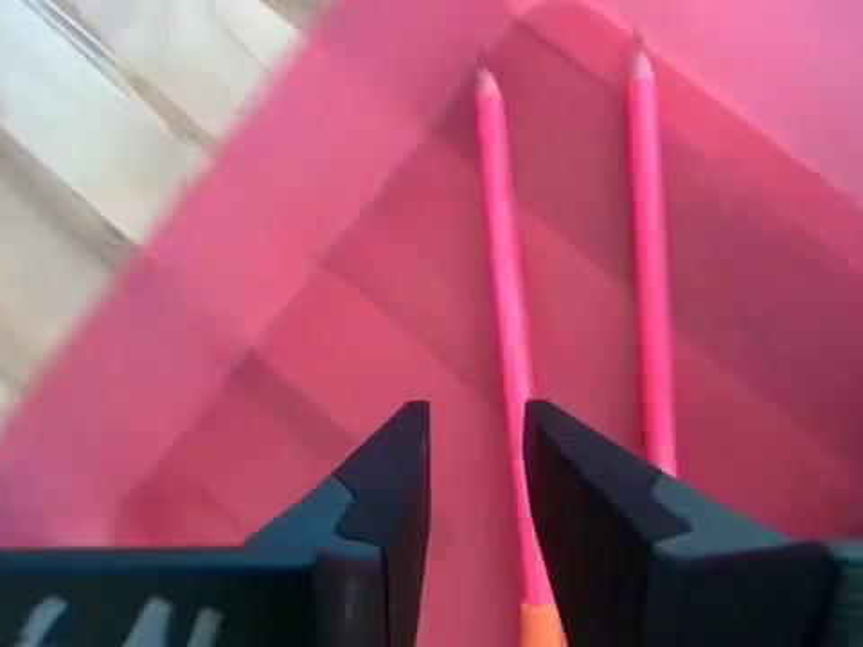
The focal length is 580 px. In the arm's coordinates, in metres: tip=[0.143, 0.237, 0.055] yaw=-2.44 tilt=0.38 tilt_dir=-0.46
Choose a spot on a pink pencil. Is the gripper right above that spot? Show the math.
Pink pencil: pixel (506, 308)
Spot straight below the gripper: (501, 384)
Gap right in the image ≈ 0.002 m
Gap up in the image ≈ 0.023 m
Image right, in the arm's axes = (cos(yaw), sin(yaw)) = (cos(-2.44), sin(-2.44)) = (-0.764, -0.645)
Image up, in the arm's axes = (-sin(yaw), cos(yaw)) = (0.645, -0.764)
Move = gap right × image right + gap up × image up = 0.002 × (-0.764, -0.645) + 0.023 × (0.645, -0.764) = (0.013, -0.019) m
Target = tip + move = (0.143, 0.237) + (0.013, -0.019) = (0.156, 0.218) m
Distance to move = √(0.013² + (-0.019)²) = 0.023 m
Lined up (within 0.02 m)? 0.023 ≥ 0.02, so no
